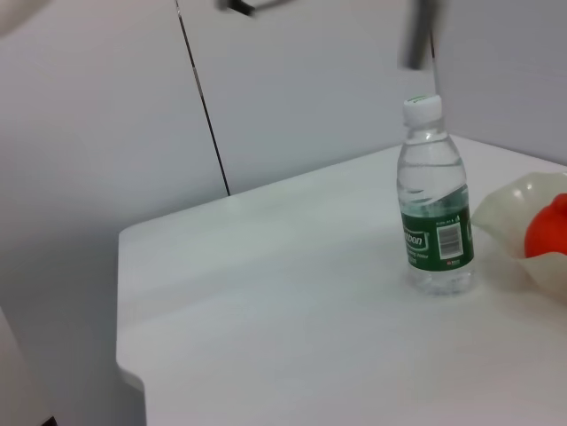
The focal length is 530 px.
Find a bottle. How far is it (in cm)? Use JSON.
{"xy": [431, 177], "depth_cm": 45.4}
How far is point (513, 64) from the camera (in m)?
0.749
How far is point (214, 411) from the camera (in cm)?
41.3
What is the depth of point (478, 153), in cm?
83.1
